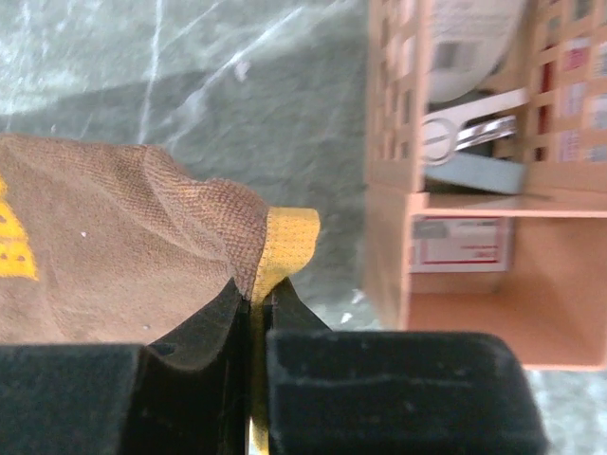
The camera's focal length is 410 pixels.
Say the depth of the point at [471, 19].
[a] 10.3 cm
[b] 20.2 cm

[b]

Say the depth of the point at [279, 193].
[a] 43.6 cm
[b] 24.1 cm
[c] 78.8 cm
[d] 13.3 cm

[b]

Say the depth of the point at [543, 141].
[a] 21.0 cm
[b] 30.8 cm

[a]

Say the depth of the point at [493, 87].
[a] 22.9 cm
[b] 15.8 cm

[a]

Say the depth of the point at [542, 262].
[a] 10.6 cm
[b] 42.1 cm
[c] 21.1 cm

[c]

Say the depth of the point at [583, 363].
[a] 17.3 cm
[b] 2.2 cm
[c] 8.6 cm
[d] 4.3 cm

[a]

